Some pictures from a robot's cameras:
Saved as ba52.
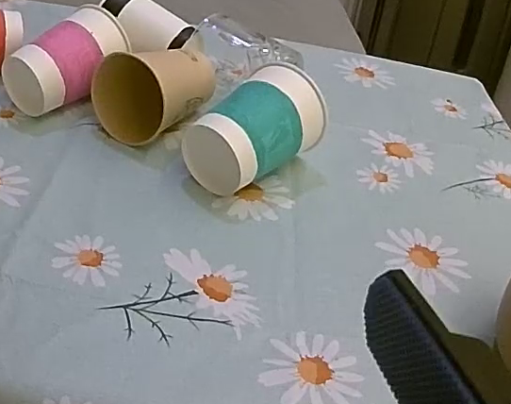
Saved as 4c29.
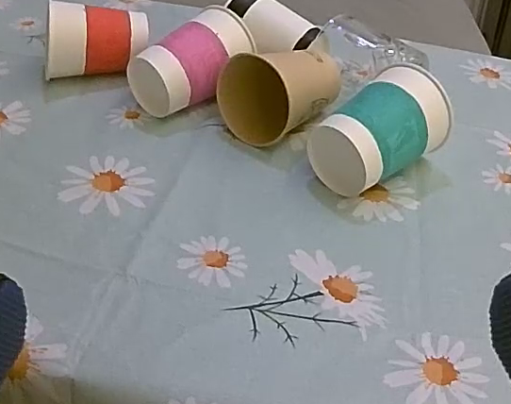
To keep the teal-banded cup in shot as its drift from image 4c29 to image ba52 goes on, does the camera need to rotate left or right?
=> left
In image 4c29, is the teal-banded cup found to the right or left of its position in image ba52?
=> right
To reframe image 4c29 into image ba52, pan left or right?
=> right
